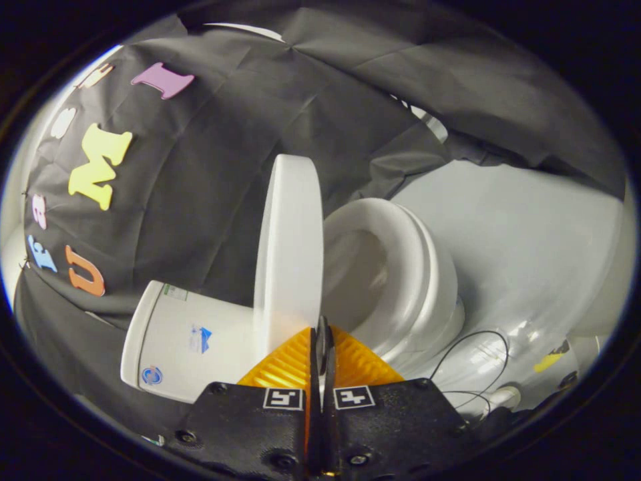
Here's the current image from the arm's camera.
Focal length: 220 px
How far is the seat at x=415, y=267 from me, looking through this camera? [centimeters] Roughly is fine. I'd say 24 cm.
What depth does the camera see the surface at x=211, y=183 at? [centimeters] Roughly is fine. The surface at x=211, y=183 sits about 79 cm away.
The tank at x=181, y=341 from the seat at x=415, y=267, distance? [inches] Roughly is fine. My estimate is 19 in.
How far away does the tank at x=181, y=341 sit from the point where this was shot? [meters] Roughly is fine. Around 0.34 m.
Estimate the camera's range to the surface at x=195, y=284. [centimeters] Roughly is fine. Roughly 101 cm from the viewpoint.
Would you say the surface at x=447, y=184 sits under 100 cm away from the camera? Yep.
